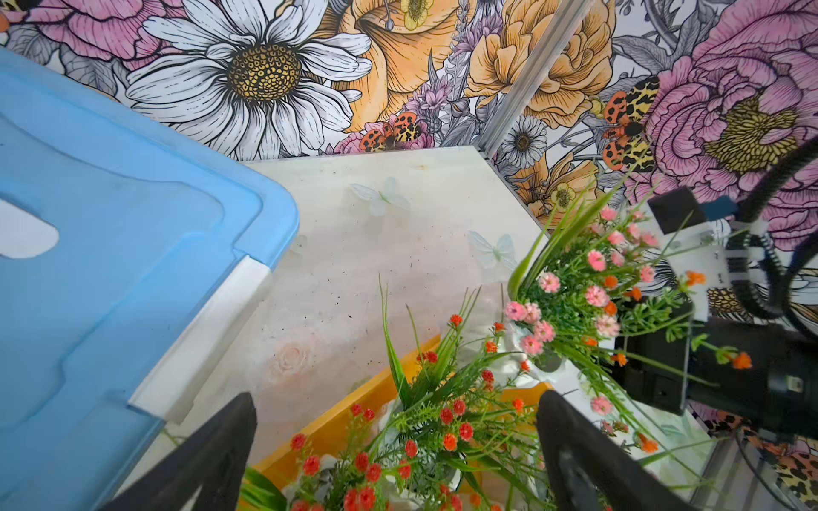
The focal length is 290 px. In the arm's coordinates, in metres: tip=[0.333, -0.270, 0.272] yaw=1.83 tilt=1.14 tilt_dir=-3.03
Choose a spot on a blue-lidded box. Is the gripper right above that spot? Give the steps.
Blue-lidded box: at (123, 309)
Where the gripper would land: (352, 437)
Error right in the image ≈ -0.137 m
Error up in the image ≈ 0.055 m
Image right, in the arm's axes = (cos(yaw), sin(yaw)) = (cos(1.83), sin(1.83)) = (-0.256, 0.967)
Image up, in the arm's axes = (-sin(yaw), cos(yaw)) = (-0.967, -0.256)
Move = error right × image right + error up × image up = -0.137 × (-0.256, 0.967) + 0.055 × (-0.967, -0.256) = (-0.018, -0.147) m
Goal = tip + move = (0.333, -0.270) + (-0.018, -0.147) = (0.315, -0.417) m
Length of the move = √((-0.018)² + (-0.147)²) = 0.148 m
Lined up (within 0.02 m)? 0.148 ≥ 0.02, so no
